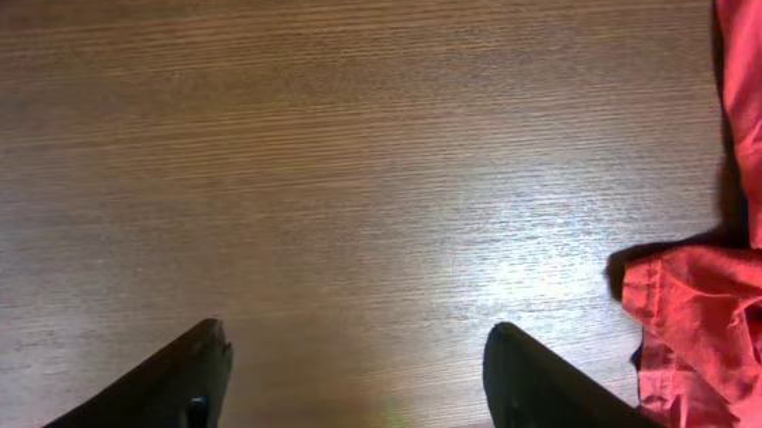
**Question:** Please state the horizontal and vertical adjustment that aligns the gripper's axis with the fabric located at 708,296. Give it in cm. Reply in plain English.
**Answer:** Go 19.2 cm right and 8.5 cm down.

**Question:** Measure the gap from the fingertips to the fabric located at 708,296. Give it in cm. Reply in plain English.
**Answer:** Close to 24.2 cm.

